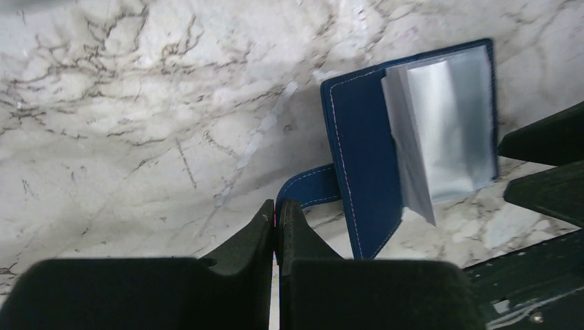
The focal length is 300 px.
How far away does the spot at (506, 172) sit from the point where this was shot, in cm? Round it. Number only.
24
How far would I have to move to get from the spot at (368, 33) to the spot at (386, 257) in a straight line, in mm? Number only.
162
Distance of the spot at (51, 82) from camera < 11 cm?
no
